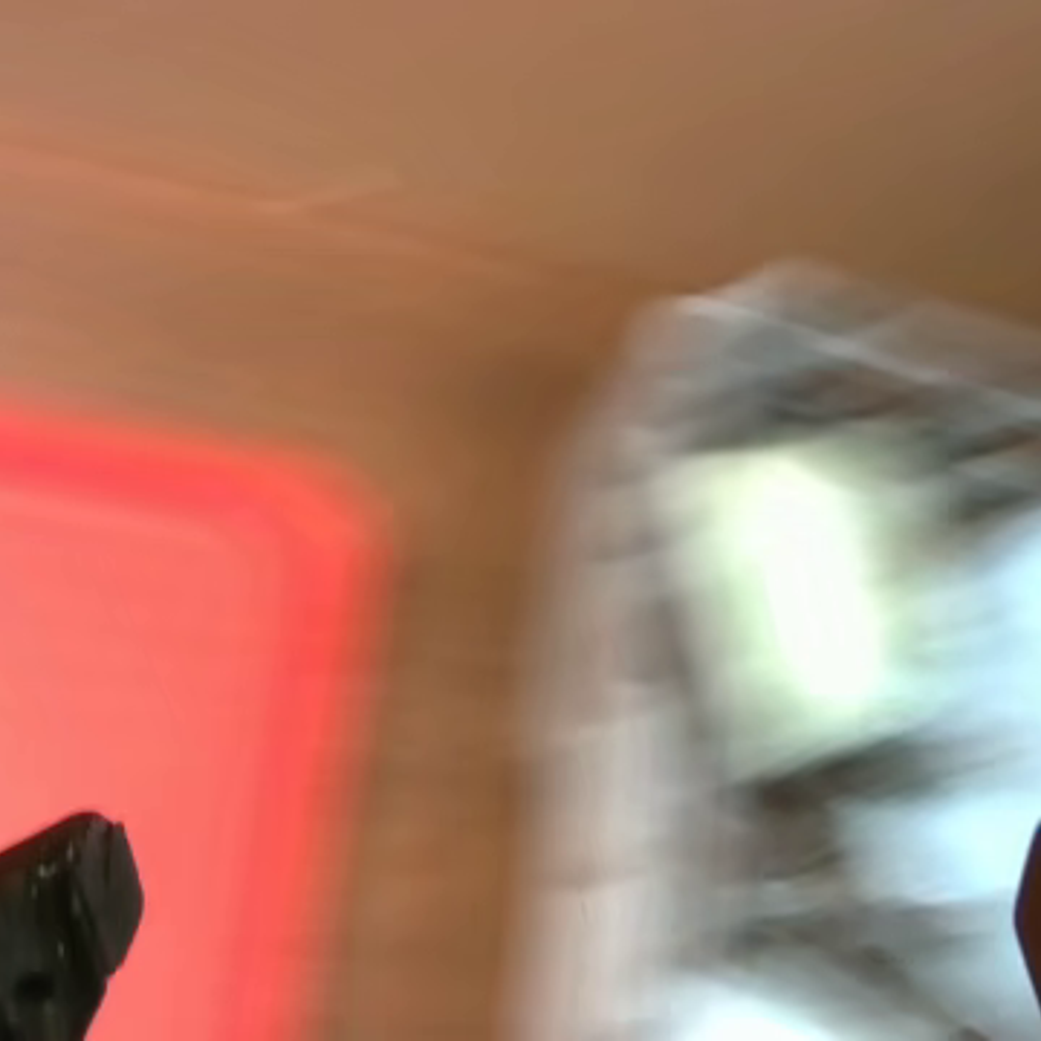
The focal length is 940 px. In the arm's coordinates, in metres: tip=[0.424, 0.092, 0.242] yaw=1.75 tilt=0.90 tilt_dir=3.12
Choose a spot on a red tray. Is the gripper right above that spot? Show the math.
Red tray: at (10, 617)
Spot straight below the gripper: (385, 936)
Offset right in the image ≈ -0.140 m
Offset up in the image ≈ 0.100 m
Image right, in the arm's axes = (cos(yaw), sin(yaw)) = (cos(1.75), sin(1.75)) = (-0.178, 0.984)
Image up, in the arm's axes = (-sin(yaw), cos(yaw)) = (-0.984, -0.178)
Move = offset right × image right + offset up × image up = -0.140 × (-0.178, 0.984) + 0.100 × (-0.984, -0.178) = (-0.073, -0.156) m
Target = tip + move = (0.424, 0.092) + (-0.073, -0.156) = (0.351, -0.064) m
Length of the move = √((-0.073)² + (-0.156)²) = 0.172 m
Lined up (within 0.02 m)? 0.172 ≥ 0.02, so no
